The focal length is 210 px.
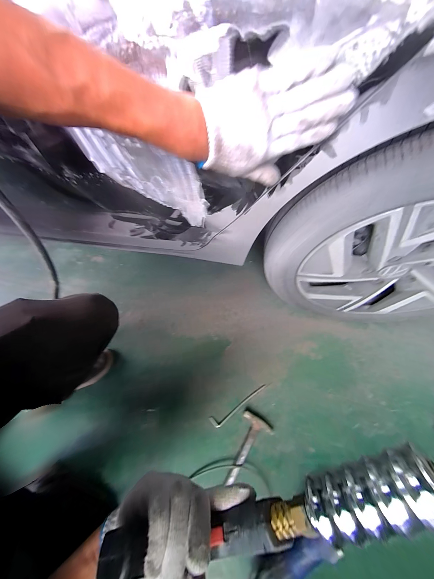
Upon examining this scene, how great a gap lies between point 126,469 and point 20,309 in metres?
0.502

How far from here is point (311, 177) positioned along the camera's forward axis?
1.065ft

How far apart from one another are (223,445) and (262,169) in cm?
71.6

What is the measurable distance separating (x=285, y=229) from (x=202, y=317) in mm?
475

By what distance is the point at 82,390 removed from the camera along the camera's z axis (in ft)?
2.228

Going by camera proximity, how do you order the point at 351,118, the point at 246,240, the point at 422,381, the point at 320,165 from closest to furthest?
the point at 351,118 → the point at 320,165 → the point at 246,240 → the point at 422,381

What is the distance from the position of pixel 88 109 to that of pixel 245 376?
73.6 cm

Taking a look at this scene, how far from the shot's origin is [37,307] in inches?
15.40

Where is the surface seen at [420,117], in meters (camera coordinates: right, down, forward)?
(0.237, -0.200, 0.240)

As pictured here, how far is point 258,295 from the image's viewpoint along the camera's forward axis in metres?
0.831

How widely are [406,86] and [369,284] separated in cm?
49.5

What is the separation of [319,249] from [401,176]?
0.608ft

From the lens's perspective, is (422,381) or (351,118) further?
(422,381)

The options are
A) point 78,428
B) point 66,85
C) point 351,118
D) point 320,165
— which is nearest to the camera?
point 66,85

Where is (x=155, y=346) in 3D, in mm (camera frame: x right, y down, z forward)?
(-225, 208, 758)

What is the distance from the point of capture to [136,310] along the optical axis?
0.819 meters

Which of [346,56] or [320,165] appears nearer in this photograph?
[346,56]

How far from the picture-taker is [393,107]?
0.237 metres

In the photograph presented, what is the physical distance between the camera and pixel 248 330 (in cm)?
78.6

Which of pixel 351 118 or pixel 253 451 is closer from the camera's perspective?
pixel 351 118

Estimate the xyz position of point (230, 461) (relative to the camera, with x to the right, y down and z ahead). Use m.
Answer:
(0.039, 0.490, 0.587)

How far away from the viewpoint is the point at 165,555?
0.188 meters

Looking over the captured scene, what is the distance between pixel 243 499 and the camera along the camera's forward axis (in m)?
0.231
